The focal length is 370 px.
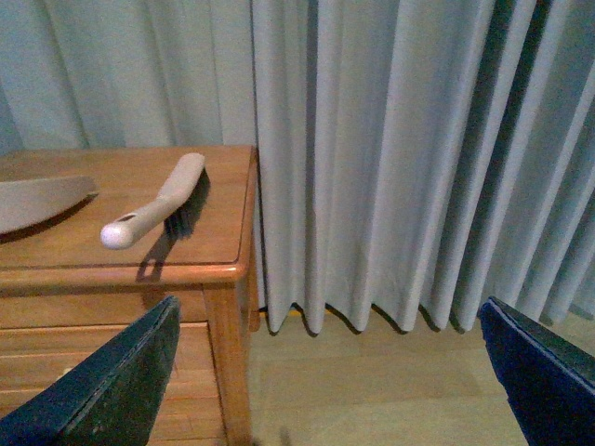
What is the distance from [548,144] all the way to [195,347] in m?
0.751

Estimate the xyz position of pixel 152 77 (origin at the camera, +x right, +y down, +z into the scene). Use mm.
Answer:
(-267, -275, 677)

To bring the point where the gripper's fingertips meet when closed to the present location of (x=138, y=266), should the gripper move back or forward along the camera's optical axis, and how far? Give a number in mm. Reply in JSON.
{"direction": "forward", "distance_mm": 303}

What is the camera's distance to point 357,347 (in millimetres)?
928

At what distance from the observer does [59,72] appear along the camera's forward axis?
0.669 m

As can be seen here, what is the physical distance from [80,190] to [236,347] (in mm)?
309

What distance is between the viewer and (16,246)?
43.7cm

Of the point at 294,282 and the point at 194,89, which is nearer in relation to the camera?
the point at 194,89

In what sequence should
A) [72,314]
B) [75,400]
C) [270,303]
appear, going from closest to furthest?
[75,400] → [72,314] → [270,303]

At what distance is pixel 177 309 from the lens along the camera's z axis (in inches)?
3.97

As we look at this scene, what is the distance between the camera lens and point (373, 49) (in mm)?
663

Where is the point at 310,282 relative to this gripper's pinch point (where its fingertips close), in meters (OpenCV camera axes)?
(0.024, 0.114, 0.800)

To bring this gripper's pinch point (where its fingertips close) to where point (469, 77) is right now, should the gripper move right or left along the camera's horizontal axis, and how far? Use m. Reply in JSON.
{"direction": "right", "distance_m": 0.299}

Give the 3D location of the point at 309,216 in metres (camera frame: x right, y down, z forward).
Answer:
(0.027, -0.022, 0.822)

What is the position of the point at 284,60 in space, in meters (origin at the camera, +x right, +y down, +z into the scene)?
(-0.021, -0.296, 0.656)

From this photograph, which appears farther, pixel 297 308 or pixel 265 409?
pixel 297 308

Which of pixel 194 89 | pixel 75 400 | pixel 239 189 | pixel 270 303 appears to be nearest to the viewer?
pixel 75 400

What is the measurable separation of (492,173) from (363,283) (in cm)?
37.5

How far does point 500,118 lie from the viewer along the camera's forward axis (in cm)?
69.9

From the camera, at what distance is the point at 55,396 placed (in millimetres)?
65

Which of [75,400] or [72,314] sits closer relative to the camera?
[75,400]

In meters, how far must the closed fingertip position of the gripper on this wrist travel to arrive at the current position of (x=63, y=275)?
0.395

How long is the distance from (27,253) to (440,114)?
0.704 meters

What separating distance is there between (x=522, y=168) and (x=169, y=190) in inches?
27.80

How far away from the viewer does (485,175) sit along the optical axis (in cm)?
78.8

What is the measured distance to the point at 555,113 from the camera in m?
0.701

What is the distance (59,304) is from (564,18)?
0.849 metres
